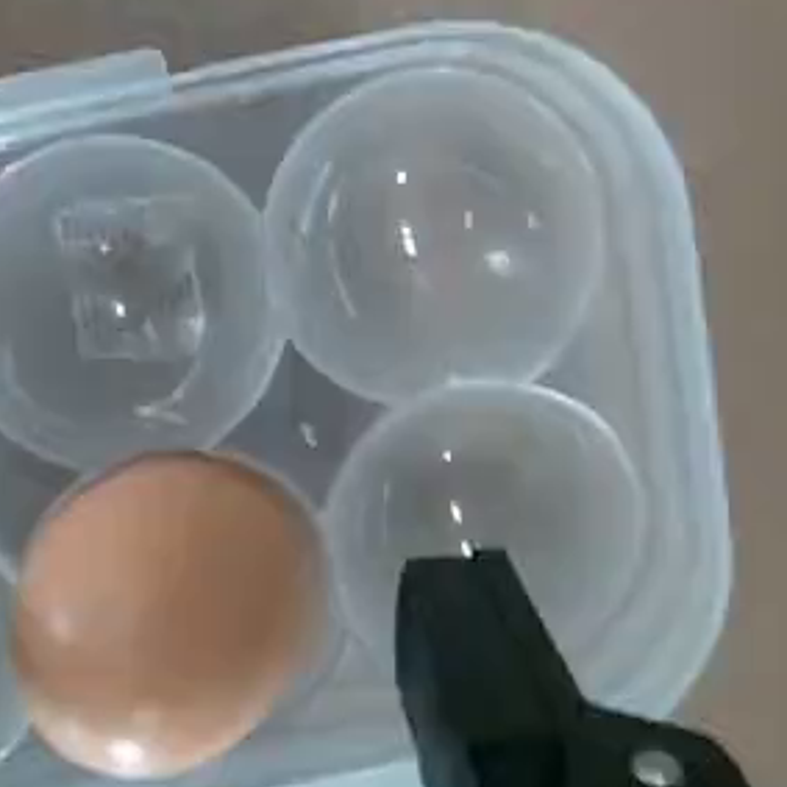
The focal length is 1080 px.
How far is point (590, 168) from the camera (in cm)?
15.3
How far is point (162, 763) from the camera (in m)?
0.144
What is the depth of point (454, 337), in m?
0.167
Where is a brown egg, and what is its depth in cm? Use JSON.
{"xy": [168, 618], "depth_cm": 14.5}
